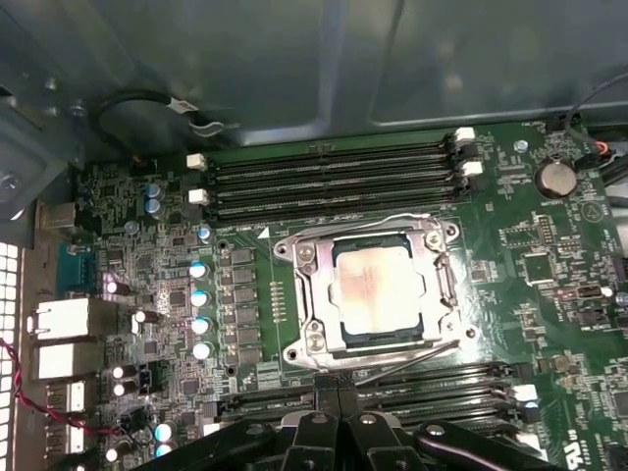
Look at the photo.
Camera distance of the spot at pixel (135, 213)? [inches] 8.5
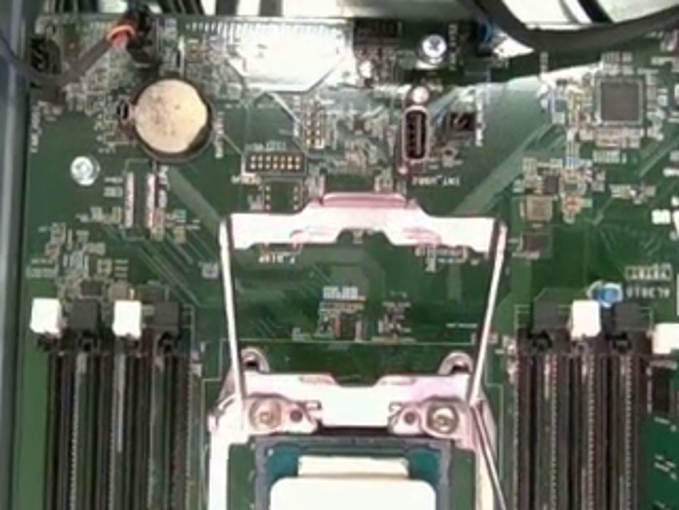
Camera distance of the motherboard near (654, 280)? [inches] 9.0
